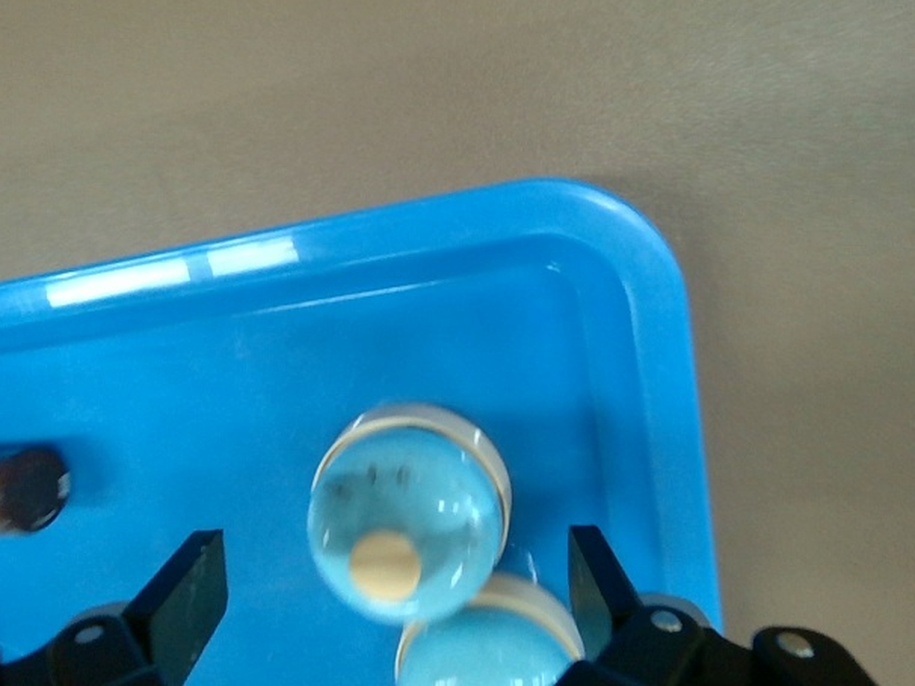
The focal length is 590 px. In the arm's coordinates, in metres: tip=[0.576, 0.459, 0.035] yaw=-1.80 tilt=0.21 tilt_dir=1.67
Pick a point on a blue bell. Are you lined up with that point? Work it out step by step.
Blue bell: at (409, 511)
Going straight down, the gripper lands at: (396, 538)
Error right in the picture ≈ 0.004 m
Error up in the picture ≈ 0.009 m
Picture right, in the arm's axes = (cos(yaw), sin(yaw)) = (cos(-1.80), sin(-1.80)) = (-0.227, -0.974)
Picture up, in the arm's axes = (-sin(yaw), cos(yaw)) = (0.974, -0.227)
Move = error right · picture right + error up · picture up = 0.004 · (-0.227, -0.974) + 0.009 · (0.974, -0.227) = (0.008, -0.006) m
Target = tip + move = (0.576, 0.459) + (0.008, -0.006) = (0.584, 0.453) m
Length of the move = √(0.008² + (-0.006)²) = 0.010 m
Lined up (within 0.02 m)? 0.010 < 0.02, so yes
